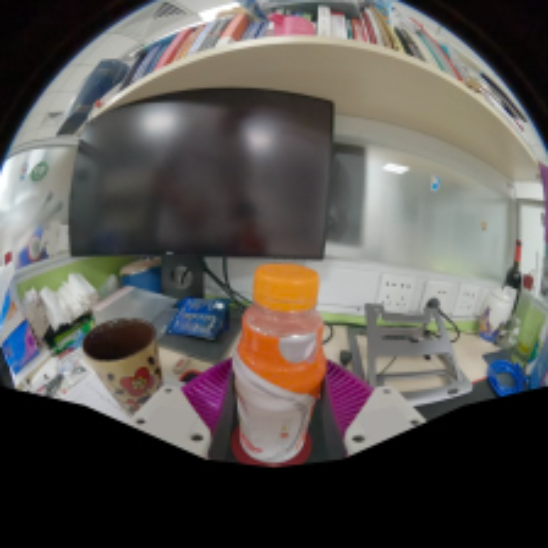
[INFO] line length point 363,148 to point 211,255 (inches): 14.9
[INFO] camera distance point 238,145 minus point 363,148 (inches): -2.1
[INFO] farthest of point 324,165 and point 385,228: point 385,228
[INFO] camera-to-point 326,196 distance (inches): 14.0
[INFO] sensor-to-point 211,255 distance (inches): 14.4
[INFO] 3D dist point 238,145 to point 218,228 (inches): 5.9
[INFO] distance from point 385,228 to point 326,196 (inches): 6.0
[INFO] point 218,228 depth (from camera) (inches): 13.9
